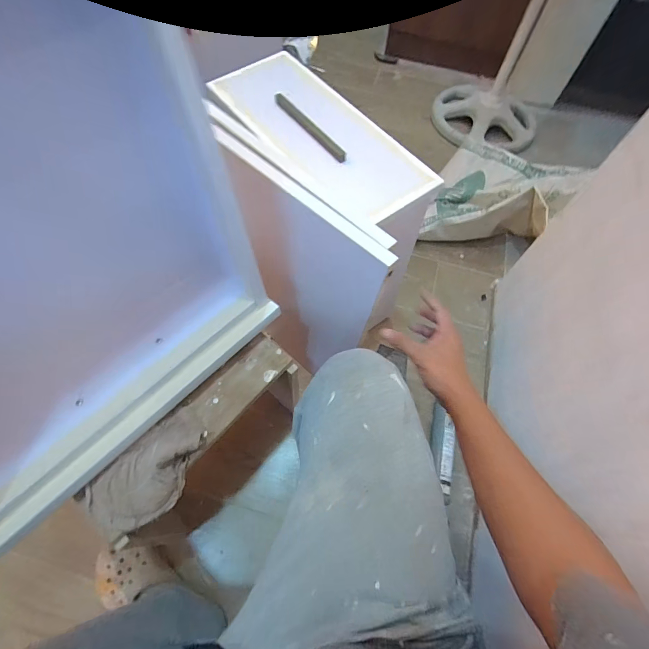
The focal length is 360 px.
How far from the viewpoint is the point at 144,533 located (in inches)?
27.82

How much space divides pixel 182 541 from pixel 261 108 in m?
0.869

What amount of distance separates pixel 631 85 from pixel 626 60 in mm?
89

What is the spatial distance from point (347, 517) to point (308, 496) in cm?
4.6

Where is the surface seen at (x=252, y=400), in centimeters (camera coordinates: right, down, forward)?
(-11.5, 12.1, 57.0)

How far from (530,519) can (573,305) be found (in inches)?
18.73

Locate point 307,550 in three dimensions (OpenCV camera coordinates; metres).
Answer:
(-0.018, 0.236, 0.374)

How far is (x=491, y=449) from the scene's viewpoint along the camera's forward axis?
1.340 feet

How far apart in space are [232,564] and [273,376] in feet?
1.514

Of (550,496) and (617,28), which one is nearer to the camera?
(550,496)

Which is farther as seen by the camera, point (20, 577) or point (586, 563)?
point (20, 577)

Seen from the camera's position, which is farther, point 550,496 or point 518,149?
point 518,149

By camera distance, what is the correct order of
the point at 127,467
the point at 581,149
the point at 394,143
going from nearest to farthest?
the point at 127,467
the point at 394,143
the point at 581,149

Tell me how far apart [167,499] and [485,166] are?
1.329m

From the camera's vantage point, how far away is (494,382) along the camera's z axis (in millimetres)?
884

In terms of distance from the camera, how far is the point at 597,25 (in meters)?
1.300

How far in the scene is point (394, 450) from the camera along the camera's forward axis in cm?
39.0

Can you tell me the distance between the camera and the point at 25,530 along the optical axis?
0.432 metres

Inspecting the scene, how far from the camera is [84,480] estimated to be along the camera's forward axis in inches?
18.58

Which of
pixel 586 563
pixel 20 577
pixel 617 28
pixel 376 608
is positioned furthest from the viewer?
pixel 617 28

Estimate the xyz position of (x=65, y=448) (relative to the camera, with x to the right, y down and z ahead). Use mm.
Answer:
(-329, 158, 454)

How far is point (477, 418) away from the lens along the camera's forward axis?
43.1cm

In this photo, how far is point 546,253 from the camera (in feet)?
2.607
